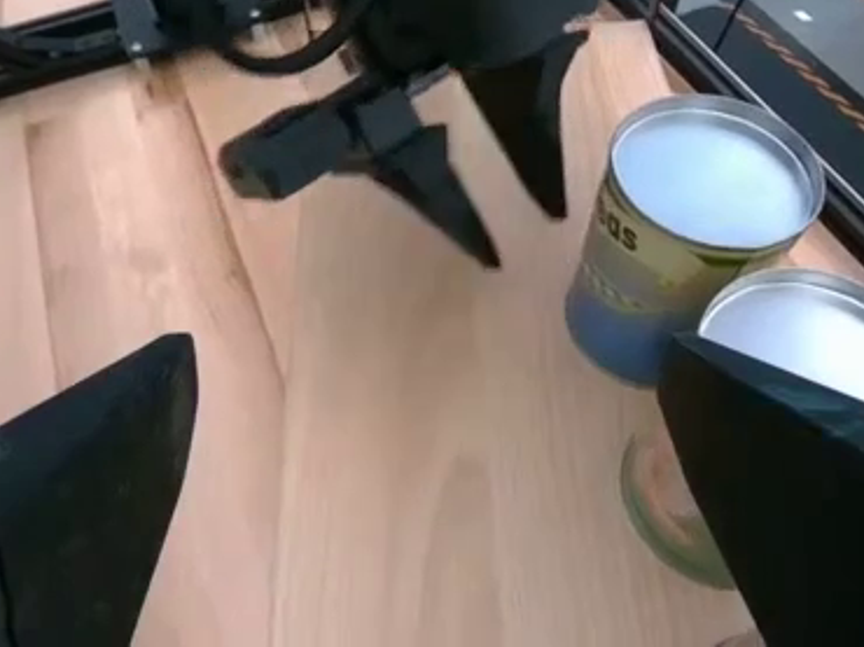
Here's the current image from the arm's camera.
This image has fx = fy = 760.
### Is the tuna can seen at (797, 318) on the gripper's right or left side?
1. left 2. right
2.

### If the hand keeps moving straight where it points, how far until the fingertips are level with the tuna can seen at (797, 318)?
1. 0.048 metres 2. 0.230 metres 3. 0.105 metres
3.

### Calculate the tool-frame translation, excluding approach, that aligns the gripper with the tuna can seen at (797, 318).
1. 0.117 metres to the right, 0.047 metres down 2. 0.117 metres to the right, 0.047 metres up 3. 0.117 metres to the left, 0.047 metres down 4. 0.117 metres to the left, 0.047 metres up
1.

